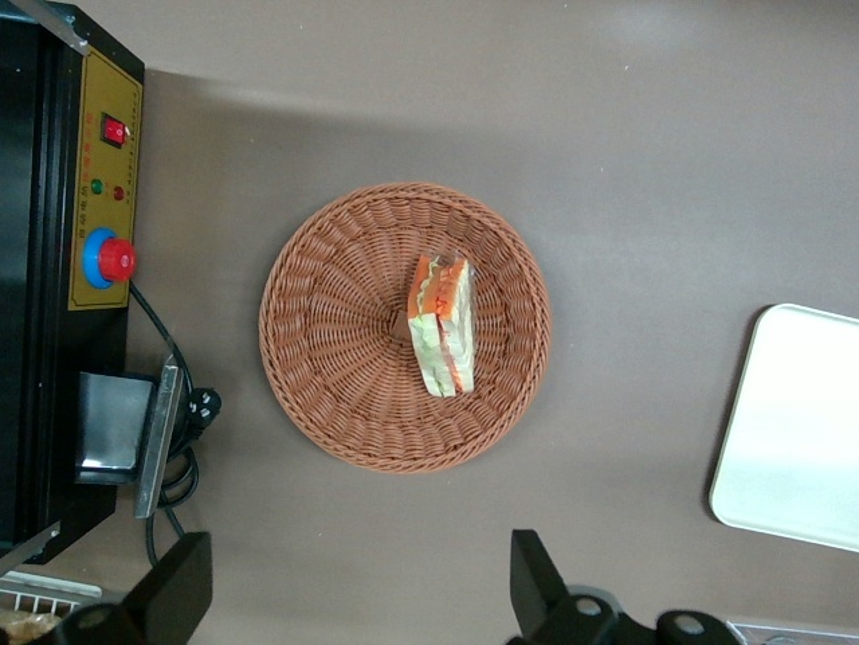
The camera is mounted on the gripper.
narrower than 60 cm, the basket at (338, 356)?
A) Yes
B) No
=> A)
